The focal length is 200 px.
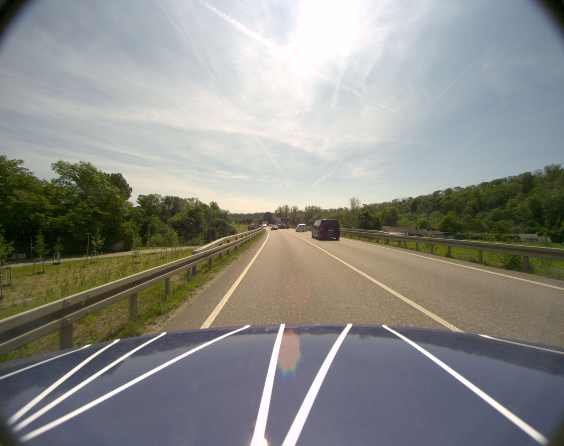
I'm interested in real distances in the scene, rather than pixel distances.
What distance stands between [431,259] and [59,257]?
55.1 meters

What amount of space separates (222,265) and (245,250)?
474 cm

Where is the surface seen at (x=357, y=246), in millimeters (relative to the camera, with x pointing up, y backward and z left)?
(-1445, -13721, -5155)

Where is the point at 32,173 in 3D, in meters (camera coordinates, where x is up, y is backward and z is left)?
(9.02, -34.94, 44.17)

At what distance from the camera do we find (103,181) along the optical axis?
44.9 metres

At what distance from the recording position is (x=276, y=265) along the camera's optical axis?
8012mm

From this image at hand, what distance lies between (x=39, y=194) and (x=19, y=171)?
14.2ft

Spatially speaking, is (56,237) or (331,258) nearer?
(331,258)

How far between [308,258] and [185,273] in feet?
19.4

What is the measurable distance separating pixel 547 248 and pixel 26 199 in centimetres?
7478

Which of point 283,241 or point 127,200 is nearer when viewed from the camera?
point 283,241

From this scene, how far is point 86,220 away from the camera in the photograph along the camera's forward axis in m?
41.9

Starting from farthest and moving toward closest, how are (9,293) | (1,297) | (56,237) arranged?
(56,237) → (9,293) → (1,297)

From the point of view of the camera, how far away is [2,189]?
30.3m

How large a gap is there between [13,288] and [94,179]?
36.8 meters

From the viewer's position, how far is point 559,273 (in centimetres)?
3068

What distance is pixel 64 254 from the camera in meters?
38.7

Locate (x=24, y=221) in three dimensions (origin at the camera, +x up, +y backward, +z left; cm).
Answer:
(58, -3174, 4146)

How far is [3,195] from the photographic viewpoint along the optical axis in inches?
1282

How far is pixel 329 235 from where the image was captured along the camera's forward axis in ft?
52.4

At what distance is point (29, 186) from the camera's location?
113ft

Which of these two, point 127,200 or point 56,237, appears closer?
point 56,237

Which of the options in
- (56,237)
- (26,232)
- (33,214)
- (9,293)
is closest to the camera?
(9,293)
